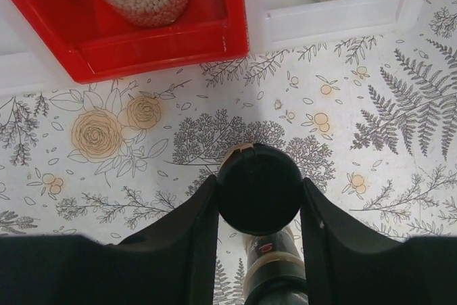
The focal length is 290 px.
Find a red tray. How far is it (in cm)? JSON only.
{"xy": [104, 49], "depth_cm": 18.3}
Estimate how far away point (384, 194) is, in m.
0.244
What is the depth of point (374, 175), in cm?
24.3
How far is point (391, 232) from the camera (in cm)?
24.5
